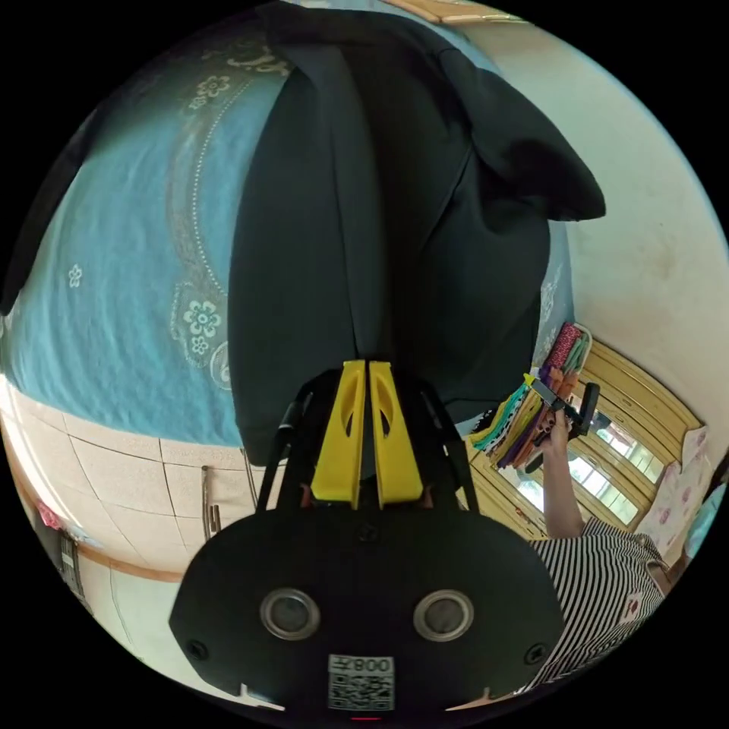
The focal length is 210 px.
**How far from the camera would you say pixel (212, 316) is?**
~160 mm

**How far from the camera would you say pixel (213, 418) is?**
~204 mm

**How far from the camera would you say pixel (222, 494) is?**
~873 mm

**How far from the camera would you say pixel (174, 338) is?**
~149 mm

